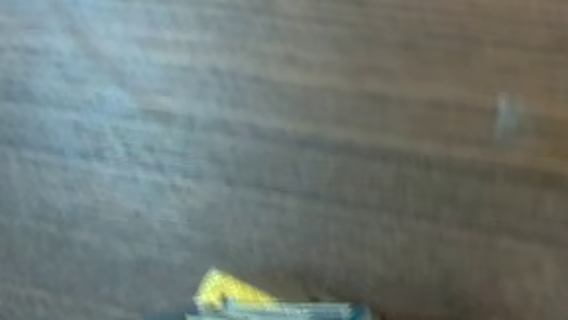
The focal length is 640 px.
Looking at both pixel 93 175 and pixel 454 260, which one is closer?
pixel 454 260

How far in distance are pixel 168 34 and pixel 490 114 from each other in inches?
2.97

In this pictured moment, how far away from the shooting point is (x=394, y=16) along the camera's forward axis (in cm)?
13.7

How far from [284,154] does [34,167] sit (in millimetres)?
61

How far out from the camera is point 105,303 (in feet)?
0.48

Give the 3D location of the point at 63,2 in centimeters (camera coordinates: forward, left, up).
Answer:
(15.8, 5.4, 3.9)

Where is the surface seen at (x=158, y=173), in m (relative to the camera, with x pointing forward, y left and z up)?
(0.146, 0.028, -0.003)

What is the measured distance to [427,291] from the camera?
0.422 feet

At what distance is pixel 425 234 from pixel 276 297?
3.4cm

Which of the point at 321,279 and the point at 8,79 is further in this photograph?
the point at 8,79

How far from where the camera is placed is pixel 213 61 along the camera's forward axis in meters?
0.15

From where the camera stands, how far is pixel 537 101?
0.13 meters

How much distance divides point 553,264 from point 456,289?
1.9cm

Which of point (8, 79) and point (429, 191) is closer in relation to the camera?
point (429, 191)

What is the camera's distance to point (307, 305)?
0.13 metres

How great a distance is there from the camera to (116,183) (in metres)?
0.15

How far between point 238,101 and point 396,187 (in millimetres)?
40

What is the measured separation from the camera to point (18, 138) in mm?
156

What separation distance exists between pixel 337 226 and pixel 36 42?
0.09 meters

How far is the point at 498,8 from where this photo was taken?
0.13 meters

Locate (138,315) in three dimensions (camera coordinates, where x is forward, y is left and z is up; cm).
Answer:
(14.3, 3.2, -3.4)
